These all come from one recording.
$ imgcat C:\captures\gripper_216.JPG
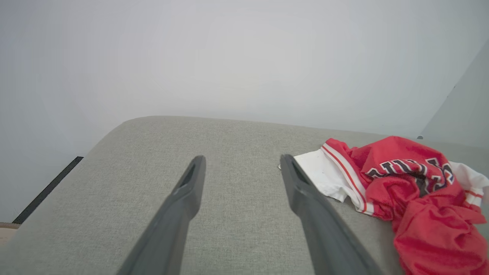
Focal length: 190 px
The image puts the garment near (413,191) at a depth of 246mm.
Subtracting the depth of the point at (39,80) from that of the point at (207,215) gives -270mm.
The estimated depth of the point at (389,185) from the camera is 258mm.
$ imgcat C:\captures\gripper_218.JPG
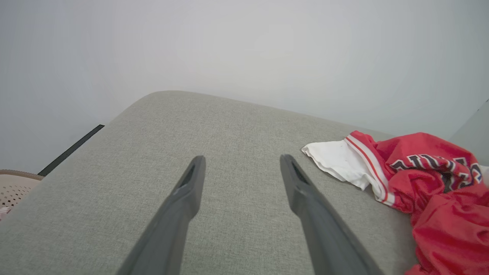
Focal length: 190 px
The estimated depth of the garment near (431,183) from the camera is 248mm.
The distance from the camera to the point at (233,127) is 381mm.
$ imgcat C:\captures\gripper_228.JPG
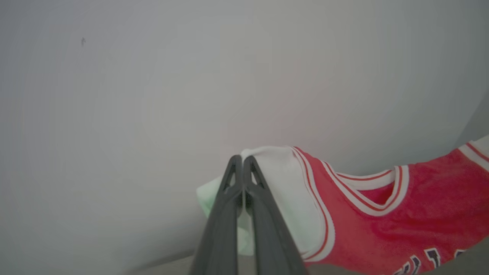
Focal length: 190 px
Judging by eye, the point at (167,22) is 264mm from the camera.
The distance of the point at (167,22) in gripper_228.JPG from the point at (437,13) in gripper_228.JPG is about 424mm.
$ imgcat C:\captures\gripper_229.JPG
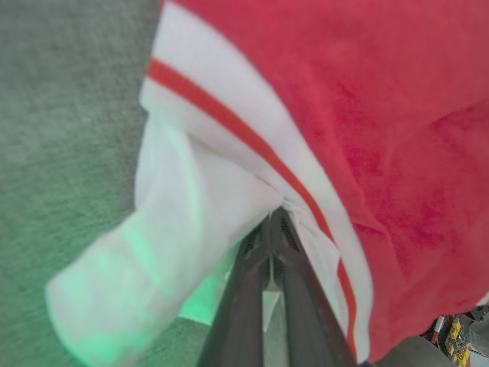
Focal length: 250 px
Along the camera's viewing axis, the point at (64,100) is 76mm out.
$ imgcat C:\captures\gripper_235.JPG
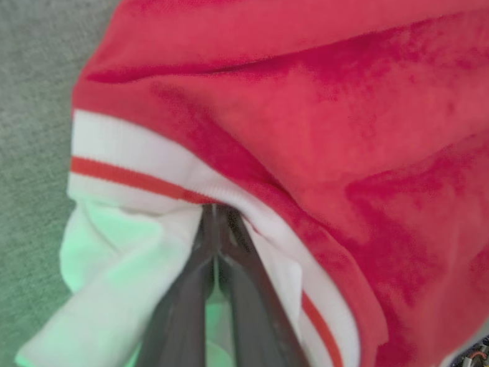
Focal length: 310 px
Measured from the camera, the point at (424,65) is 120mm away.
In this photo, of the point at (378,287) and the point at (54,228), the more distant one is the point at (378,287).
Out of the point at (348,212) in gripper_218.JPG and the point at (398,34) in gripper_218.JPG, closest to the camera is the point at (348,212) in gripper_218.JPG.
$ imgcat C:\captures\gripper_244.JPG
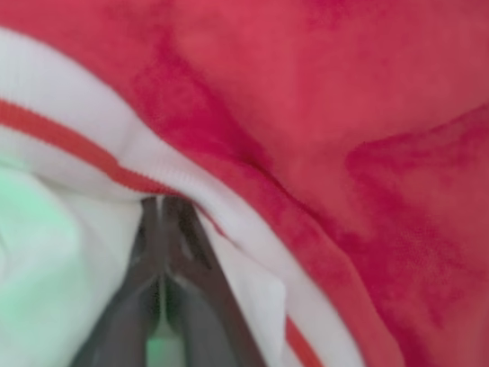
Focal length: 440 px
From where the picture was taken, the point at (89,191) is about 88mm away.
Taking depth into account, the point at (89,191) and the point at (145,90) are 25mm apart.
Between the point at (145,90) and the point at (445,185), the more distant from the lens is the point at (445,185).
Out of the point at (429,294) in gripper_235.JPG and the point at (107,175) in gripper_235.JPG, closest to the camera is the point at (107,175) in gripper_235.JPG.
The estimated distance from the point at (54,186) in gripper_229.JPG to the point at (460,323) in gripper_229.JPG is 643mm.
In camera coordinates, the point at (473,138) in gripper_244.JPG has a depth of 136mm.
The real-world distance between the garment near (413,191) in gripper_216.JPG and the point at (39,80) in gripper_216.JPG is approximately 917mm.
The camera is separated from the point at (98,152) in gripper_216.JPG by 371mm.
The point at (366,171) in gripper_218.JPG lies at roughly 306mm from the camera.
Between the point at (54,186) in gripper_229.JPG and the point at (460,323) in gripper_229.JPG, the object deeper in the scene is the point at (460,323) in gripper_229.JPG.
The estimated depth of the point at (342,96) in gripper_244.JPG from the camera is 112mm.
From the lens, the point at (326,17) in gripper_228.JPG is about 294mm away.
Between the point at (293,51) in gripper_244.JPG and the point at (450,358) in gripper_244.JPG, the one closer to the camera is the point at (293,51) in gripper_244.JPG.
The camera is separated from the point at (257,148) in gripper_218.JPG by 336mm.
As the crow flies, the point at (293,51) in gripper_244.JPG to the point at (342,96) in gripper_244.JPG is 17mm.
